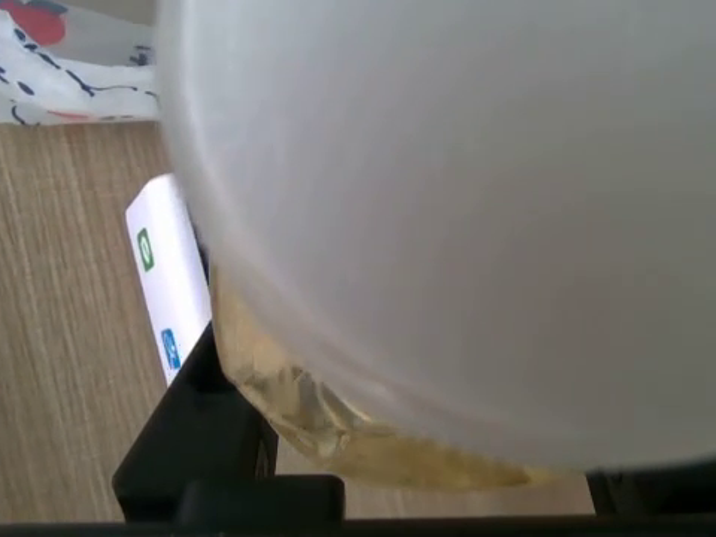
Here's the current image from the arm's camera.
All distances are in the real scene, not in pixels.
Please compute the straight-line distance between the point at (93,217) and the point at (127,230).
1.5 centimeters.
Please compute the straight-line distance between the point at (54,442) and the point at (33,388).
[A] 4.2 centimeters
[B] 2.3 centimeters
B
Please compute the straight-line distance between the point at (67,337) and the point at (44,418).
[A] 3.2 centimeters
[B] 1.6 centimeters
A
